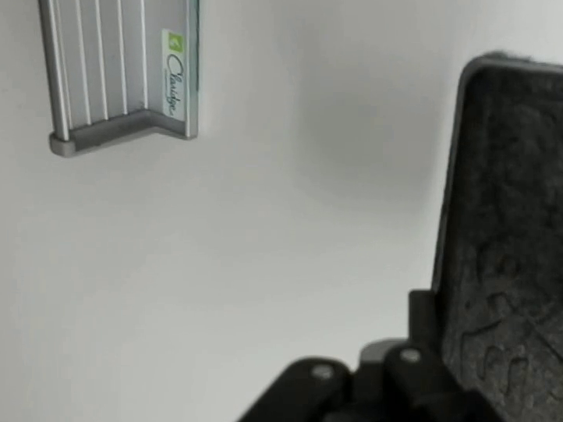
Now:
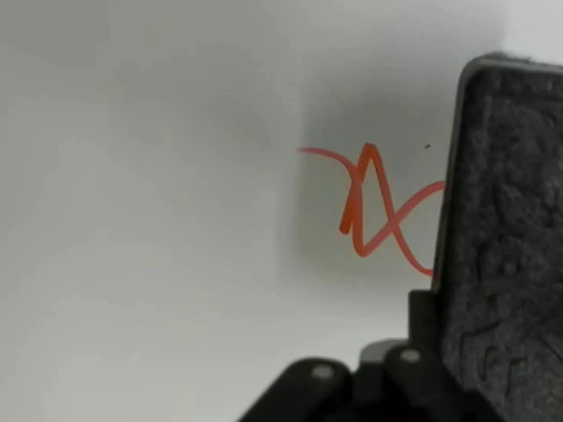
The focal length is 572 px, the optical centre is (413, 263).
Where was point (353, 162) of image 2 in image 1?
hidden
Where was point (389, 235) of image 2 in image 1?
hidden
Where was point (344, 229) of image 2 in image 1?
hidden
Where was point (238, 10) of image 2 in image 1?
hidden
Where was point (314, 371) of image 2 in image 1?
on the gripper
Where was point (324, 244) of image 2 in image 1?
hidden
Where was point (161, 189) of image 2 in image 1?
hidden
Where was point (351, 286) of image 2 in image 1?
out of view
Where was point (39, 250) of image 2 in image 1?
hidden
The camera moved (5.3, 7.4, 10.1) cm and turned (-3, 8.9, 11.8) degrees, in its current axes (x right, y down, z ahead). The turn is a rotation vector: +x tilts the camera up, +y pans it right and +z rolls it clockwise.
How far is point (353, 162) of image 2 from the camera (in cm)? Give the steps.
Match in image 1: hidden, so can't triangulate
Depth: about 24.9 cm
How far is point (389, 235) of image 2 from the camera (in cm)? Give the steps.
Match in image 1: hidden, so can't triangulate
Depth: about 26.6 cm
